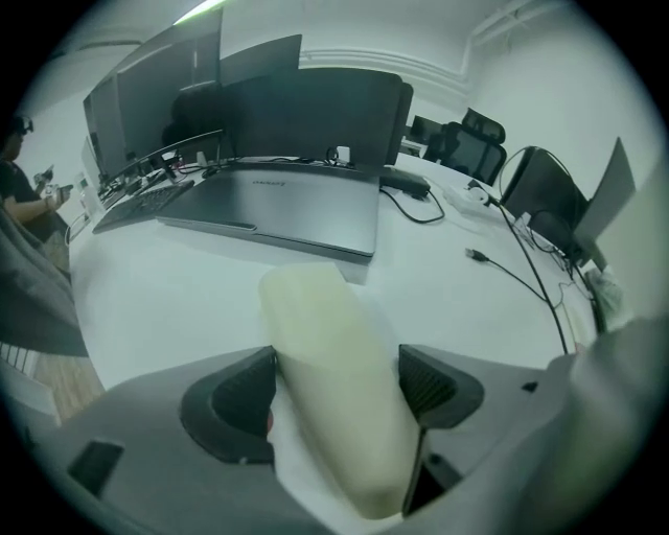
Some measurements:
Query: What's the z-distance of point <408, 264> from the camera?
Result: About 174 millimetres.
Query: I'm trying to tell which is farther from the camera, point <225, 225> or point <420, 249>.
Result: Point <420, 249>.
Query: How far is point <408, 264> away from point <420, 249>?
Result: About 42 millimetres.
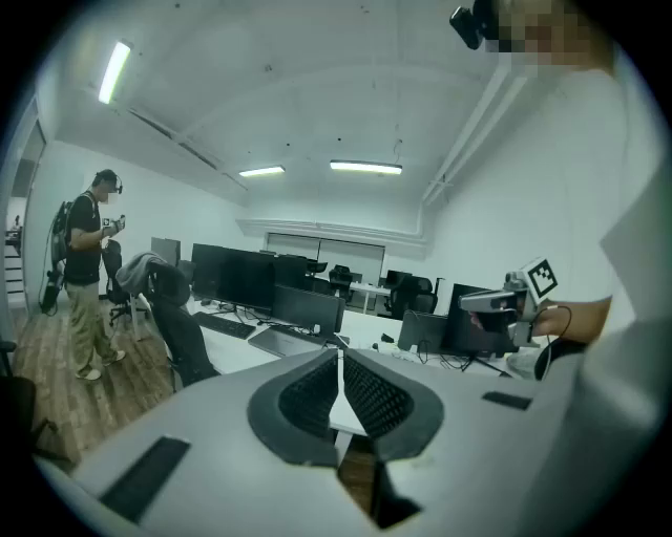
Query: What's the z-distance of point <217, 160> from the camera?
Result: About 3283 millimetres.
Query: I'm trying to tell which is farther from the camera, point <333, 261> or point <454, 221>.
Result: Point <333, 261>.
Query: How far is point <333, 261> away from point <454, 221>?
Result: About 3085 millimetres.
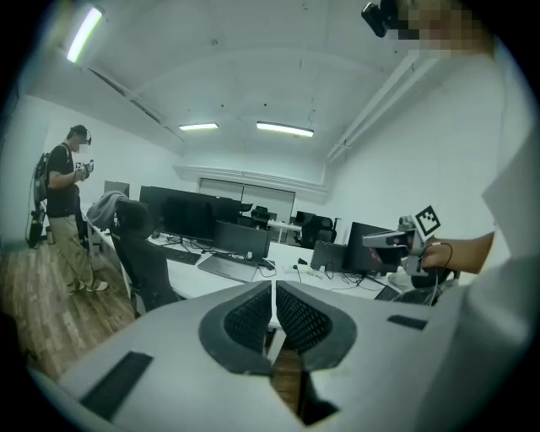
Query: What's the z-distance of point <188, 128> from the camera?
Result: About 2687 millimetres.
Query: I'm trying to tell which is farther from the camera, point <332, 110> or point <207, 129>.
Result: Point <207, 129>.
Query: How far is point <207, 129> away from point <332, 110>?
Result: About 3878 millimetres.
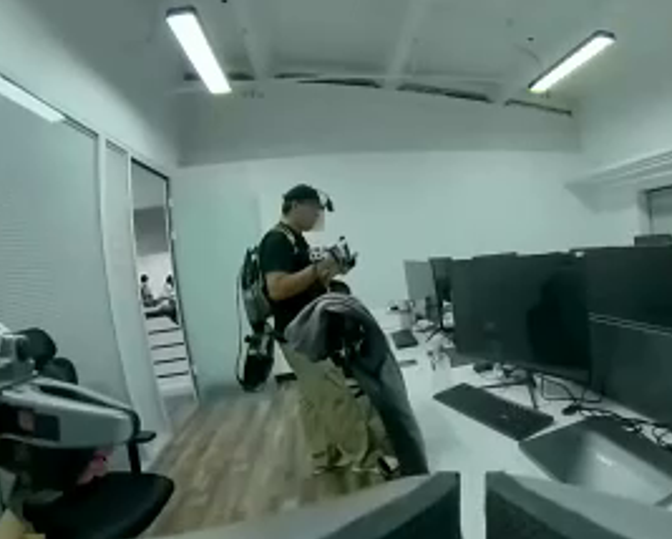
Query: What's the z-distance of point <408, 109> from the camera?
Result: About 4764 millimetres.
Query: I'm trying to tell which is farther from the camera, point <273, 207> or point <363, 3>.
Result: Point <273, 207>.
Query: How far is point <524, 311> away from point <622, 472>?
Result: About 590 millimetres.
